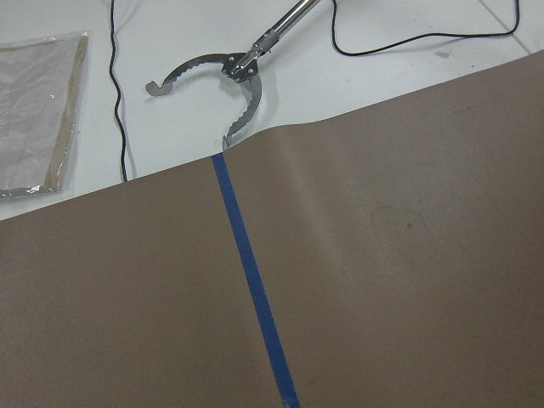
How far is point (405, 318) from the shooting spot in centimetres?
26.3

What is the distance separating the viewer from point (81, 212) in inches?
13.01

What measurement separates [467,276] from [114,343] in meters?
0.249

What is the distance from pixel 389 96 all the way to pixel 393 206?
23.6 centimetres

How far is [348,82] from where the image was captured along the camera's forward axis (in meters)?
0.507

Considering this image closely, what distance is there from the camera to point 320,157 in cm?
32.9

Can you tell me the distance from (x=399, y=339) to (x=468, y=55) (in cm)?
41.2

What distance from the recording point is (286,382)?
0.252 meters

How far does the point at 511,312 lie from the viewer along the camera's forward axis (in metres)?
0.257

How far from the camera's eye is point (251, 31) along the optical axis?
56.9cm

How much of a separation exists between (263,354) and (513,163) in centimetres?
24.0

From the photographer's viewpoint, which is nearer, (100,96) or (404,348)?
(404,348)

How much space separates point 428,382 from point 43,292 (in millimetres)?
280

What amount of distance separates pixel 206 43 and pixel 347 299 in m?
0.444

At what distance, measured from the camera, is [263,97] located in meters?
0.511

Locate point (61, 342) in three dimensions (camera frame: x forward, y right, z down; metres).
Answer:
(0.281, -0.150, 0.097)

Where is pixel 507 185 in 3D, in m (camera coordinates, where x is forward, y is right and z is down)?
(0.301, 0.179, -0.016)

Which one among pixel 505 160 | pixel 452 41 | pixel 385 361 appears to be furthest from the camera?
pixel 452 41

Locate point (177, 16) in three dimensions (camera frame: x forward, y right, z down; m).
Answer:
(0.604, -0.146, -0.290)

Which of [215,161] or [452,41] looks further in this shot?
[452,41]

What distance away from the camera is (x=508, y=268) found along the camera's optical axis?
27.1 cm

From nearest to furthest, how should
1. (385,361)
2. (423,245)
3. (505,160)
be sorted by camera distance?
1. (385,361)
2. (423,245)
3. (505,160)
